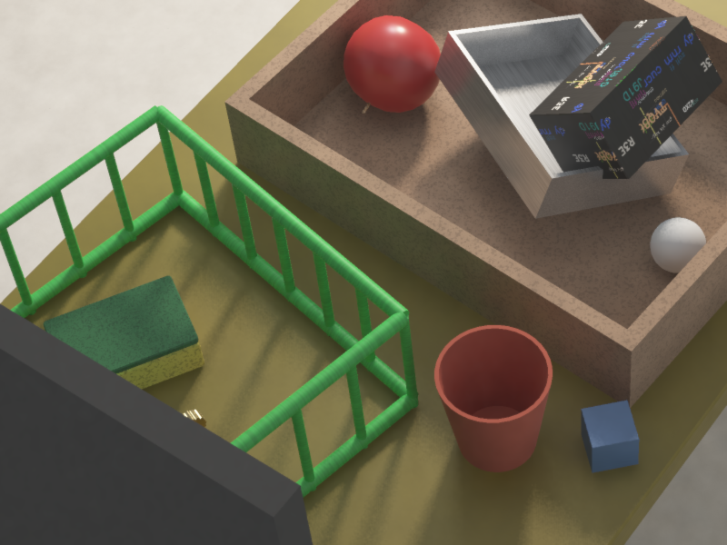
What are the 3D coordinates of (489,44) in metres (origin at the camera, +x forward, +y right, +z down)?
(1.669, 0.102, -0.185)

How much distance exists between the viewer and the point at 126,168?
256.7cm

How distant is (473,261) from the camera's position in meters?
1.541

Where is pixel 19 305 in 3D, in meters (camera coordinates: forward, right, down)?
(1.617, -0.270, 0.026)

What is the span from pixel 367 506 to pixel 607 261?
0.926 feet

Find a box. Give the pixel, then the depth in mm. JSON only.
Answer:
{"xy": [627, 97], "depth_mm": 1547}

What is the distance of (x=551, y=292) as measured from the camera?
4.940 feet

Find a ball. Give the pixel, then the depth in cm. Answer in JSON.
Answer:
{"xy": [676, 243], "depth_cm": 156.4}

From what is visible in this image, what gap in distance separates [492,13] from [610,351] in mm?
409

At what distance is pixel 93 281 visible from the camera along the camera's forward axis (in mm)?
1643

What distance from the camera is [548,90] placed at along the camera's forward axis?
1.683 meters

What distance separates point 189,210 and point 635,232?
358 millimetres

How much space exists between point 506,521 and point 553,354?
144mm

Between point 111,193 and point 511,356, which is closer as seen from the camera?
point 511,356

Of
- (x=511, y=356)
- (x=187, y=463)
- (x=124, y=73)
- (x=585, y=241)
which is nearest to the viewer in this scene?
(x=187, y=463)

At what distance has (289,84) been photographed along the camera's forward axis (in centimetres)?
168.3

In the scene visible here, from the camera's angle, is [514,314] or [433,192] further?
[433,192]

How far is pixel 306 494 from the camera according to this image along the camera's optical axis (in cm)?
150.1

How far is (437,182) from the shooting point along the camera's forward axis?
167.1 centimetres
